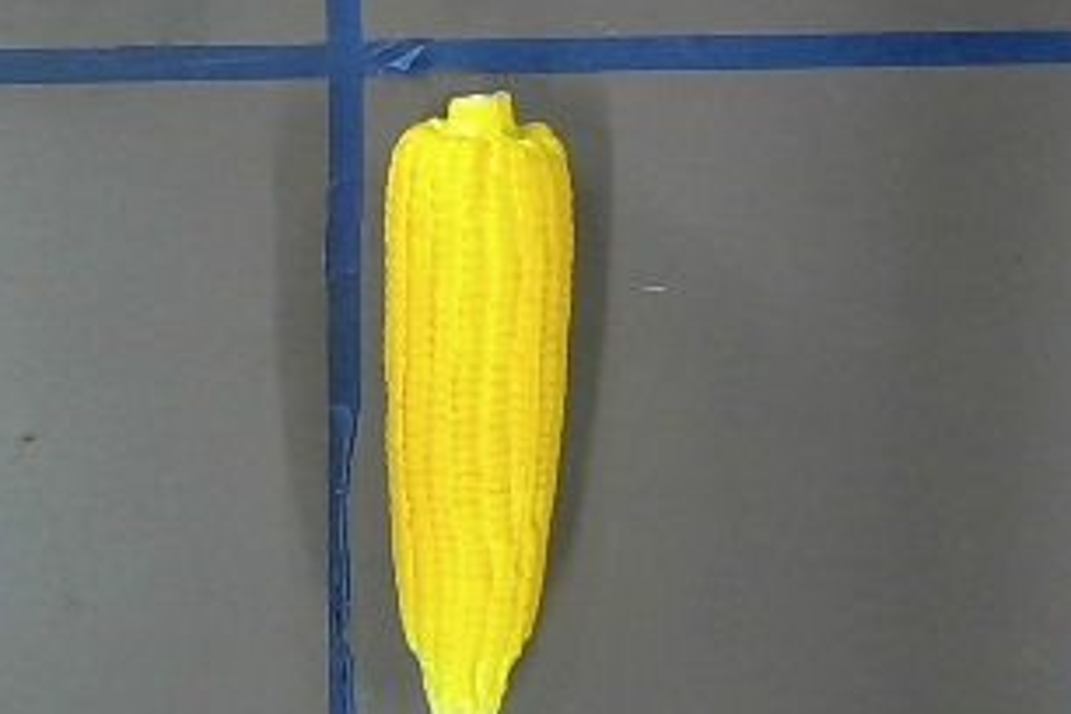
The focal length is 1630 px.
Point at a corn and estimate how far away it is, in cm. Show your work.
Position in the image: (481, 183)
Edges: (386, 423), (561, 423)
Size in the image = 561 − 386 = 175 px
True size ≈ 4.8 cm
Depth = focal length × true size / size in the image = 1630 × 4.8 / 175 = 44.7 cm
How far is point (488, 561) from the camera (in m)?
0.446
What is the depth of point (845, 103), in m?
0.469
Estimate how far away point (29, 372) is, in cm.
47.4
